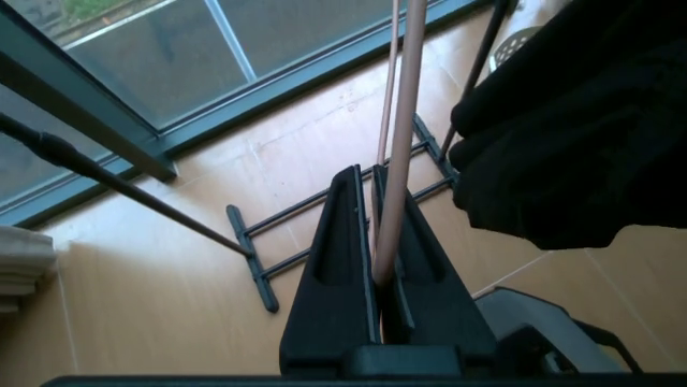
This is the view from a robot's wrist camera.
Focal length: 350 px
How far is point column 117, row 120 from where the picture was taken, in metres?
Approximately 1.033 metres
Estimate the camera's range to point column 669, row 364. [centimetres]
Approximately 97.9 centimetres
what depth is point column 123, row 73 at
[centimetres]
Approximately 104.0 centimetres
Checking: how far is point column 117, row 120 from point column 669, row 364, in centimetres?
Approximately 174.3 centimetres
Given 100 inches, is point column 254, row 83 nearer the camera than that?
Yes
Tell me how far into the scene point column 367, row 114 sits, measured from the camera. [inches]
Approximately 51.3 inches
